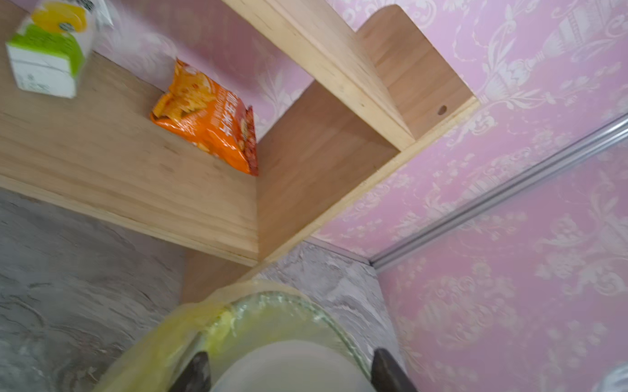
Prompt: Report the depth value at the surface at <118, 237>. [mm]
Response: around 468 mm

Prompt: How long would a straight line from the surface at <118, 237> to the surface at <238, 191> be, in mm?
Response: around 233 mm

Prompt: Which of the surface at <81, 211> and the surface at <102, 82> is at the greater distance from the camera?
Response: the surface at <102, 82>

Prompt: What depth does the camera see the surface at <556, 344> at, in mm?
Response: around 705 mm

